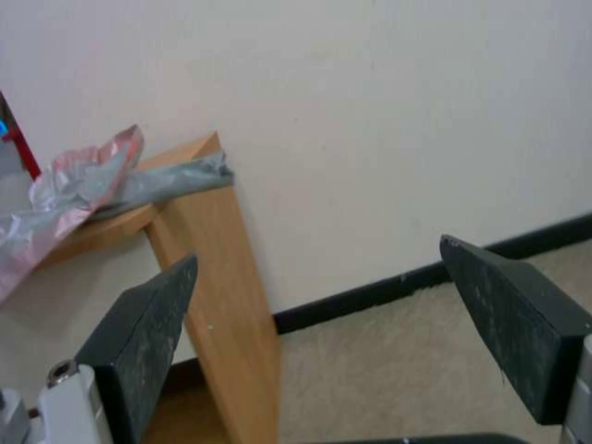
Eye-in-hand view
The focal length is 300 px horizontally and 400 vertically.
which farther pixel x=325, y=31 or pixel x=370, y=226: pixel x=370, y=226
3D dist the table at x=215, y=248 to pixel x=105, y=243: 18.5 cm
the bag at x=80, y=185 distance to camera: 35.6 cm
